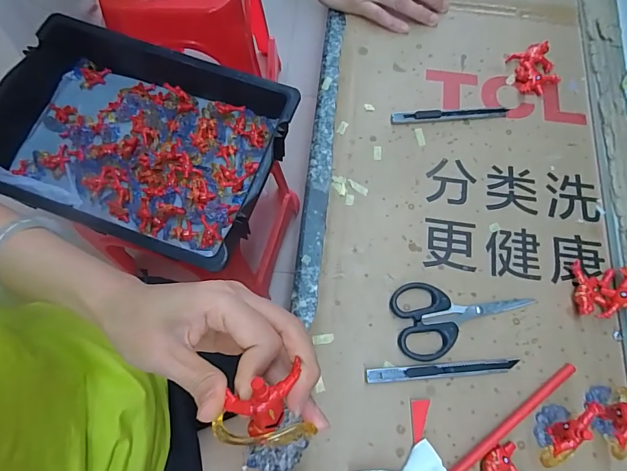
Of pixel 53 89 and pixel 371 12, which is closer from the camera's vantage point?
pixel 371 12

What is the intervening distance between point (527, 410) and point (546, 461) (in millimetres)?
41

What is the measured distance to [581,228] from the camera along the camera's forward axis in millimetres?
381

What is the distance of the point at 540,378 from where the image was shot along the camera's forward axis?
1.100ft

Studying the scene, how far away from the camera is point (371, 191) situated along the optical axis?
1.268ft

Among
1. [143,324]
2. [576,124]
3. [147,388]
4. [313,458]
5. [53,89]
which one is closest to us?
[143,324]

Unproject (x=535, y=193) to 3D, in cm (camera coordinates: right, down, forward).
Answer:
(22.3, -4.2, 39.1)

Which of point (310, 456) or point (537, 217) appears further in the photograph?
point (537, 217)

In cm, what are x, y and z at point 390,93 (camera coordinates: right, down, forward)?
(8.4, -15.5, 42.1)

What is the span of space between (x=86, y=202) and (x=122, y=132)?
14.3cm

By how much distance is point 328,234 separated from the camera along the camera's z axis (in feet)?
1.22

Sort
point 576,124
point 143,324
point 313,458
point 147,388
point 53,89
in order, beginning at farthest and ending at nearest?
point 53,89 → point 576,124 → point 147,388 → point 313,458 → point 143,324

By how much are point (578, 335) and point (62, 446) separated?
44.0cm

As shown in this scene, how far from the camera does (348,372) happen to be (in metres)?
0.33

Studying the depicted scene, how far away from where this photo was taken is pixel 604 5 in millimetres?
455

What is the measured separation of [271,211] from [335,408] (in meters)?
0.91

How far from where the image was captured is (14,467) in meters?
0.25

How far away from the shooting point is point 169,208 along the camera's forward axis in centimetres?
60.0

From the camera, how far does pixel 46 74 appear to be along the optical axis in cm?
67.5

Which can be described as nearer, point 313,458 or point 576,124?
point 313,458

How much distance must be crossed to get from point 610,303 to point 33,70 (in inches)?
34.57

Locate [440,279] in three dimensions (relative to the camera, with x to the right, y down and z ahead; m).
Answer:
(0.118, 0.041, 0.360)

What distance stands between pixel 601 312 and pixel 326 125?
31.5 centimetres
